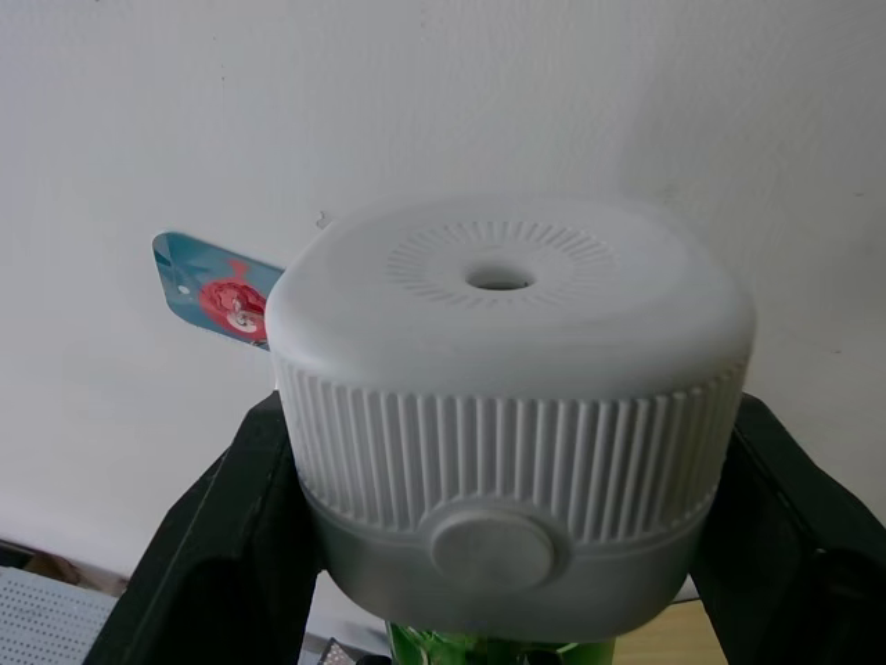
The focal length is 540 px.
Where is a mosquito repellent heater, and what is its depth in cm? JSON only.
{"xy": [508, 373], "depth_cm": 5.4}
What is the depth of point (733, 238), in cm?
18.5
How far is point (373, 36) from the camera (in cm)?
15.8
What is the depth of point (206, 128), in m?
0.197
